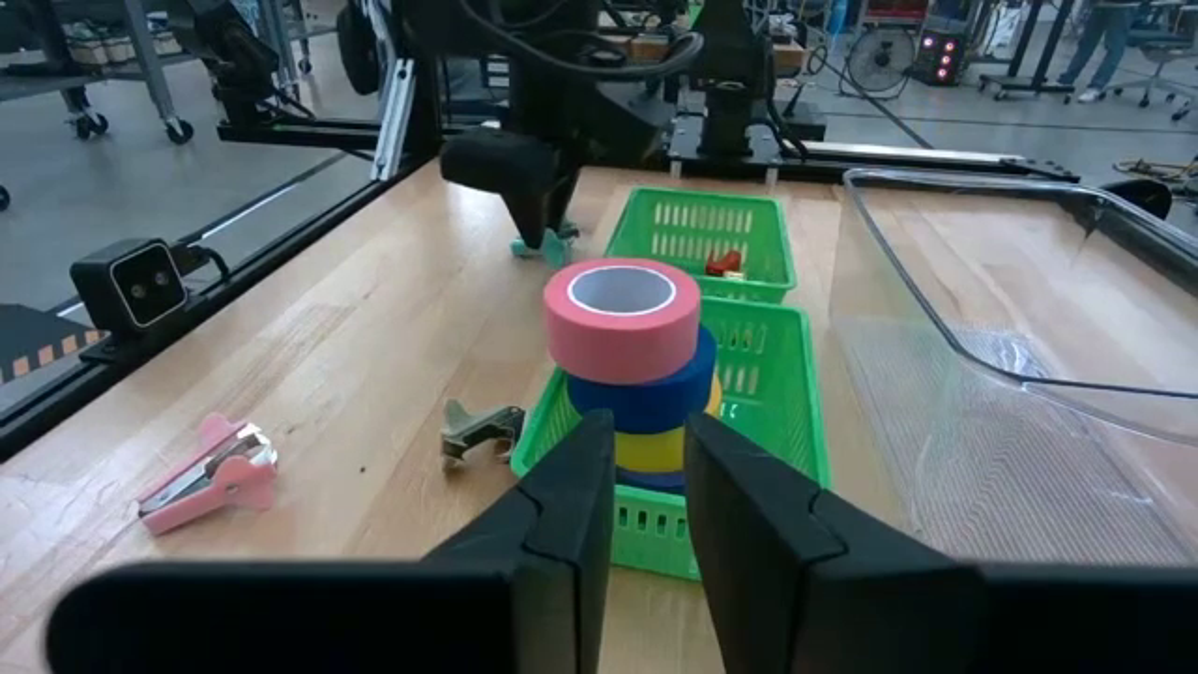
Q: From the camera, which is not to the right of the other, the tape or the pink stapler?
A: the pink stapler
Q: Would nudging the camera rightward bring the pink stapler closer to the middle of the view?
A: no
